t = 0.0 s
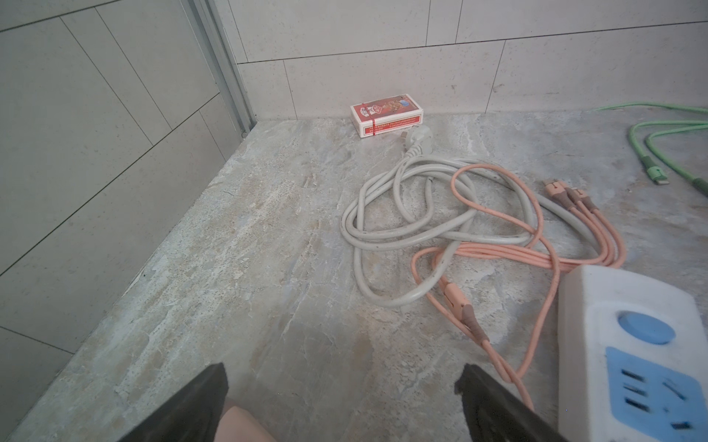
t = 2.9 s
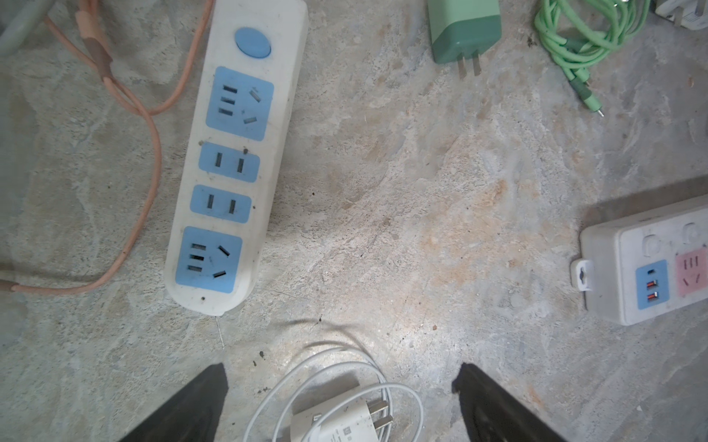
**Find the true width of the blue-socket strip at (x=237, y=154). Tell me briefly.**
1.6 centimeters, roughly.

